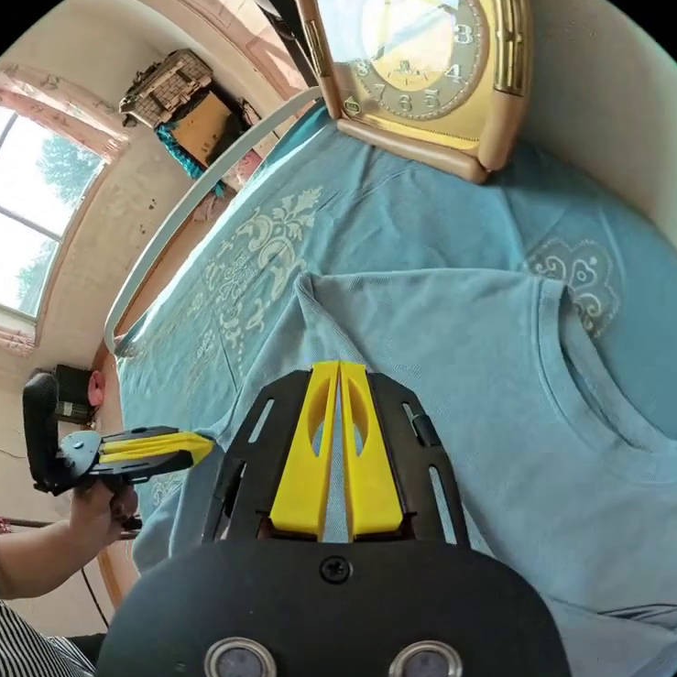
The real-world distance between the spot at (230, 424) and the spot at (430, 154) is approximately 25 in.
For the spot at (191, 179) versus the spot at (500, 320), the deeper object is the spot at (191, 179).
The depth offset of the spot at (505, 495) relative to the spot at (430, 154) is -7 in.
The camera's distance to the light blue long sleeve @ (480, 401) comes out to 11 in.
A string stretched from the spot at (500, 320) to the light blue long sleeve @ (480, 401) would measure 4 in.
